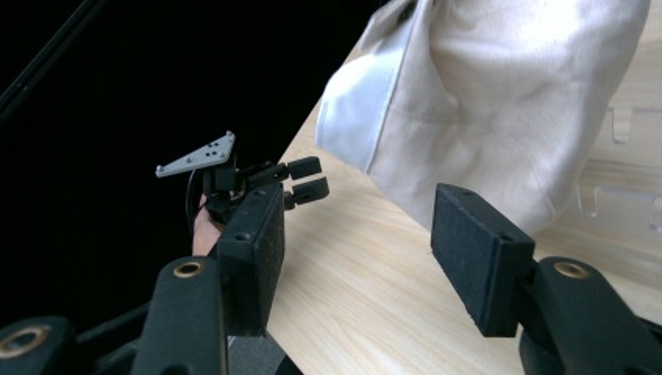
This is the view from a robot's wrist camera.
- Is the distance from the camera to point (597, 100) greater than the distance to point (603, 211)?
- no
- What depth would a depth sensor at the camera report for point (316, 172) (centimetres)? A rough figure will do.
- about 42 centimeters
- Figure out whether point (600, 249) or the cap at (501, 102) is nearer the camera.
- the cap at (501, 102)
